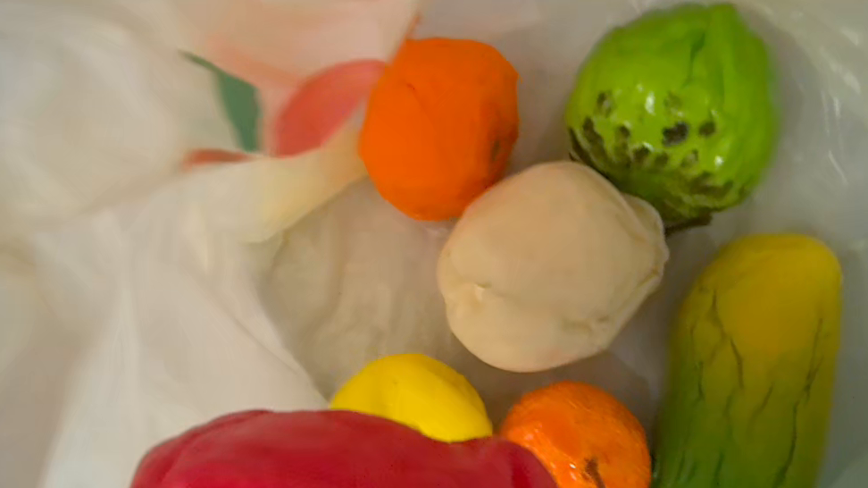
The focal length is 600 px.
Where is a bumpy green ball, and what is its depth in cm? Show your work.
Location: (677, 113)
Opposite edges: (599, 42), (768, 166)
Size in the image = sqrt((768 - 599)**2 + (166 - 42)**2) = 210 px
True size ~ 6.8 cm
Depth = focal length * true size / size in the image = 600 * 6.8 / 210 = 19.4 cm
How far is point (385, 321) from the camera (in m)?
0.272
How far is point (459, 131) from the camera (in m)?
0.222
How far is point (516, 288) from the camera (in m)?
0.204
